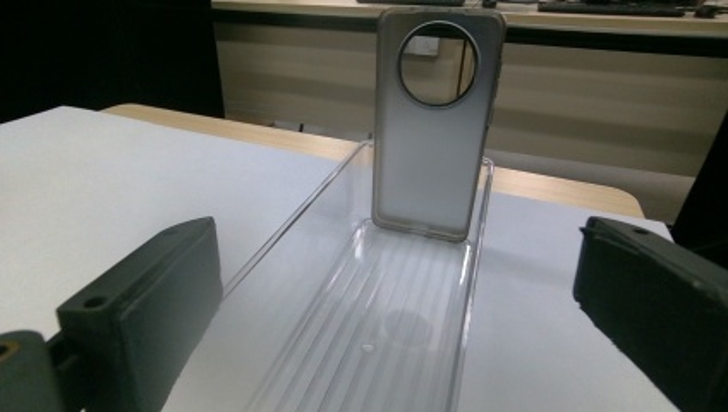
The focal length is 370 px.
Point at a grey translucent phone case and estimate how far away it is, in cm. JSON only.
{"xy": [428, 134], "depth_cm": 26.7}
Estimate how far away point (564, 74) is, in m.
1.275
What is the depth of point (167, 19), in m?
1.130
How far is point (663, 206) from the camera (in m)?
1.624
